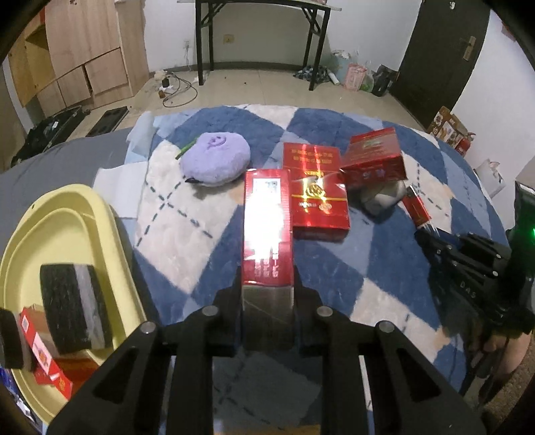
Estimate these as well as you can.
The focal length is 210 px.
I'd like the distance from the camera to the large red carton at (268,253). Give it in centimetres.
9.9
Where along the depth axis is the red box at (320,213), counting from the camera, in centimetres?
15.9
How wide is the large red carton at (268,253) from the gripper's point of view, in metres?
0.024
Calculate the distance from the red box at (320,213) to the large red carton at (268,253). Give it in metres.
0.077
